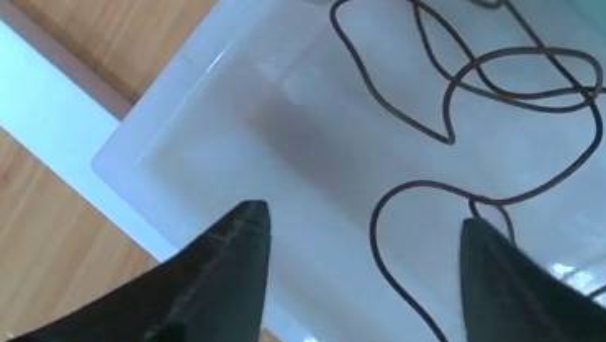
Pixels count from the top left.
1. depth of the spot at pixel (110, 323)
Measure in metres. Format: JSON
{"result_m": 0.088}
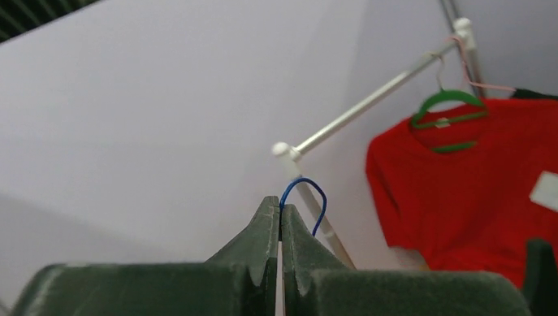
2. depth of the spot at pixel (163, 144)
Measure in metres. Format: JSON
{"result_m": 0.709}
